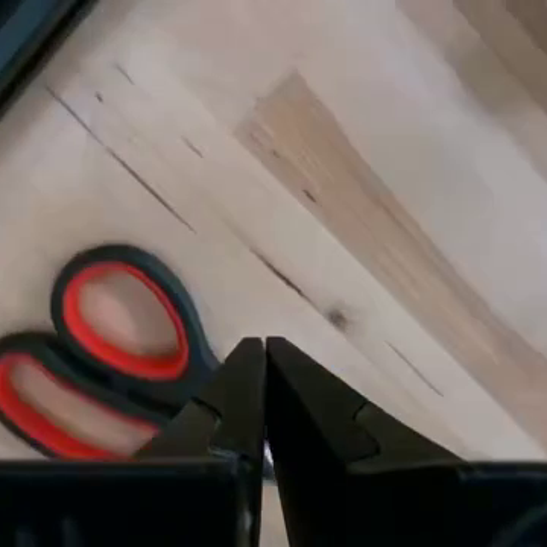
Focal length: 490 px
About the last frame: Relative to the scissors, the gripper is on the right.
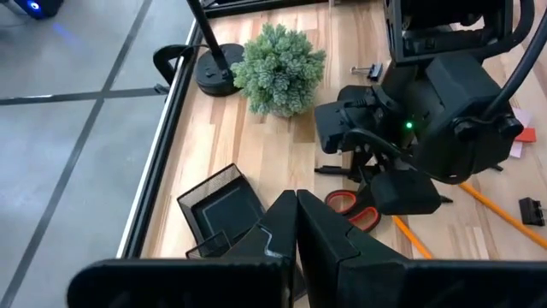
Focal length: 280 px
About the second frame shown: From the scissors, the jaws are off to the left as seen in the photo.
